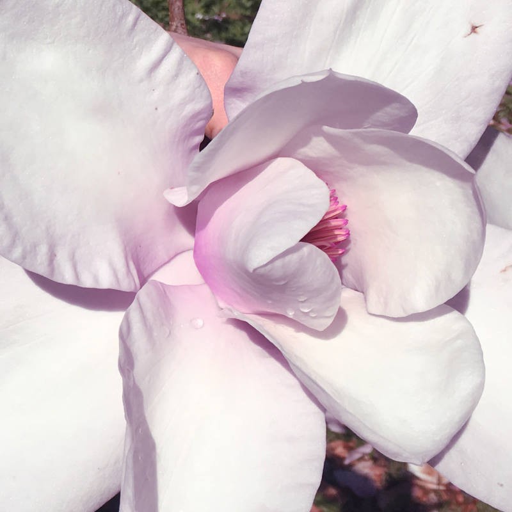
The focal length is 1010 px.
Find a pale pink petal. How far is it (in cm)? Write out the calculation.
Location: (290, 121)
Edges: (166, 194), (388, 89)
Size in the image = √((388 - 166)² + (194 - 89)²) = 246 px
Actual size ≈ 8.5 cm
Depth = focal length · actual size / size in the image = 1010 · 8.5 / 246 = 34.9 cm
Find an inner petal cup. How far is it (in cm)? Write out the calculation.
Location: (398, 215)
Edges: (325, 127), (452, 296)
Size in the image = √((452 - 325)² + (296 - 127)²) = 211 px
Actual size ≈ 7.7 cm
Depth = focal length · actual size / size in the image = 1010 · 7.7 / 211 = 36.9 cm
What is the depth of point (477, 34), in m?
0.38
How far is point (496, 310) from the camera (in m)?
0.40
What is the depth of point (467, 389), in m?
0.36
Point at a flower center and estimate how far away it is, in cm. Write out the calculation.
Location: (330, 229)
Edges: (325, 253), (335, 191)
Size in the image = √((335 - 325)² + (253 - 191)²) = 63 px
Actual size ≈ 2.5 cm
Depth = focal length · actual size / size in the image = 1010 · 2.5 / 63 = 40.1 cm
